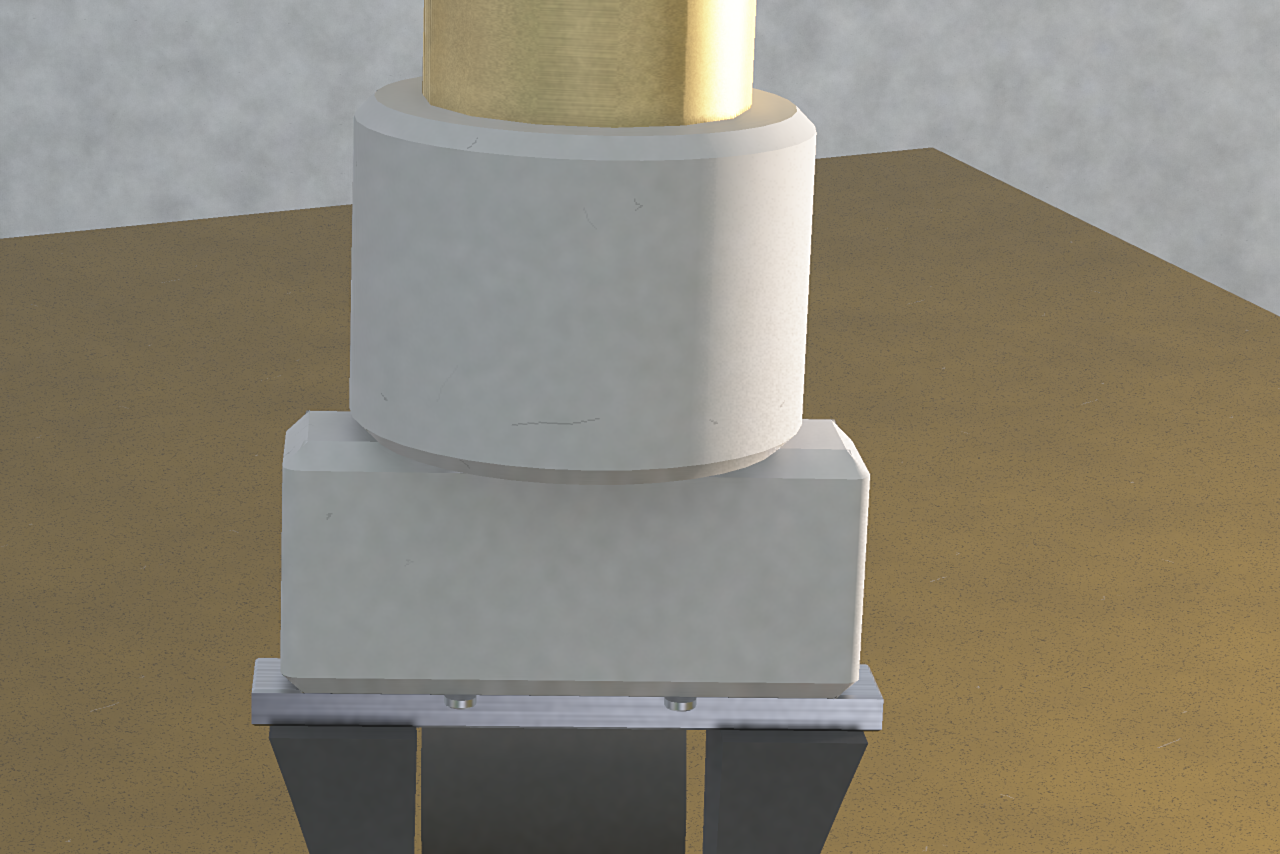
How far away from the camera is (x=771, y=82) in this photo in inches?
155.12

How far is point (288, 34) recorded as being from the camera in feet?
12.92

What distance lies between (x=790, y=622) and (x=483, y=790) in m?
0.37

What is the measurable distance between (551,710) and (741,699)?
1.16 inches

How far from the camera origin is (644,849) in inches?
34.52

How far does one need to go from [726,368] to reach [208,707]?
798mm

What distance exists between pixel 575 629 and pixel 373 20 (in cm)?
347.3

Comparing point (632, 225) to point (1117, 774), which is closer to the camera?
point (632, 225)

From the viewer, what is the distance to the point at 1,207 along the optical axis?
13.183 ft

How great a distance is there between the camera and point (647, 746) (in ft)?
2.86

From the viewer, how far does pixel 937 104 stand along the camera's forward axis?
394.3 cm

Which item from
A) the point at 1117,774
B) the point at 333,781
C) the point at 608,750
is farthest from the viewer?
the point at 1117,774

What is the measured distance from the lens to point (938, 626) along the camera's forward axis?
1.34 meters

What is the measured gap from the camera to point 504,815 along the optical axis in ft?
2.86

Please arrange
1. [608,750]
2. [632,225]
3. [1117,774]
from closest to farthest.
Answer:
[632,225]
[608,750]
[1117,774]

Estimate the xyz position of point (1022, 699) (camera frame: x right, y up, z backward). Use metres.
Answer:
(0.146, -0.104, -1.271)

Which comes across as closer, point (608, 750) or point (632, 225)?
point (632, 225)

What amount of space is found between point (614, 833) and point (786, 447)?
0.38 m

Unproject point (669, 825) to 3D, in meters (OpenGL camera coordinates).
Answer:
(0.008, -0.104, -0.873)

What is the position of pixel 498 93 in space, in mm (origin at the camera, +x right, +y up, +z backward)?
(-20, 48, -479)

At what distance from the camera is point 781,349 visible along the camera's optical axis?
49.3 centimetres

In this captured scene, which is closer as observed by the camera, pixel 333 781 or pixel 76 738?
pixel 333 781

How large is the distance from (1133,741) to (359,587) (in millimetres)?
771
